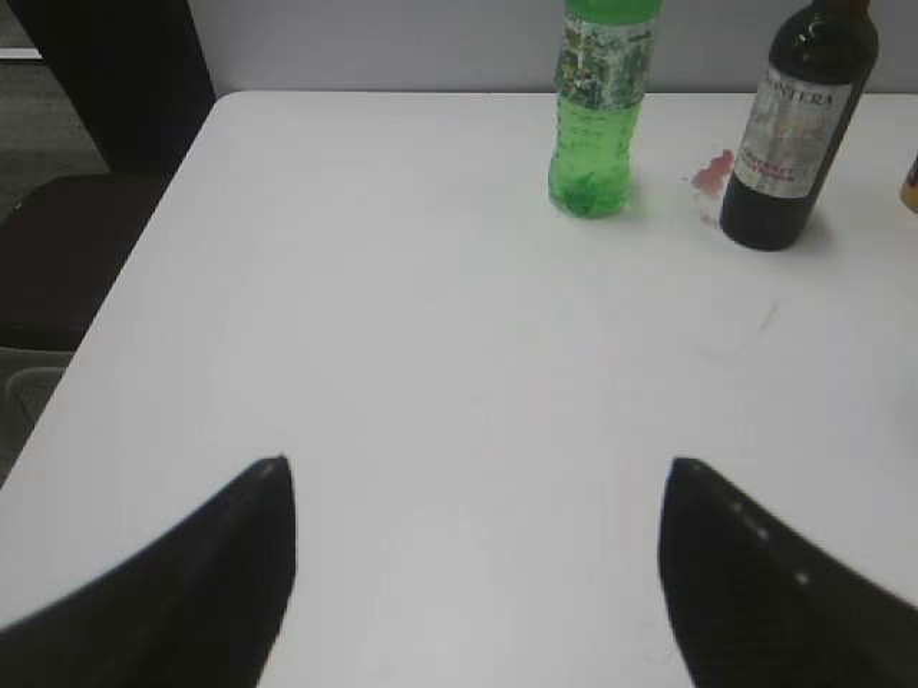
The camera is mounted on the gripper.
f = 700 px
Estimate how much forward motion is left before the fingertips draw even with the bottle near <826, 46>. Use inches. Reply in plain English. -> The bottle near <826, 46> is 12.8 inches ahead.
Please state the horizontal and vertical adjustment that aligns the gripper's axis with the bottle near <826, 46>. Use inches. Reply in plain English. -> 7.8 inches right and 3.1 inches up.
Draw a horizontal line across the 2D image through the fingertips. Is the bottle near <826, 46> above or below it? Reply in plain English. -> The bottle near <826, 46> appears above the fingertips in the 2D image.
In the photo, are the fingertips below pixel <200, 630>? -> No.
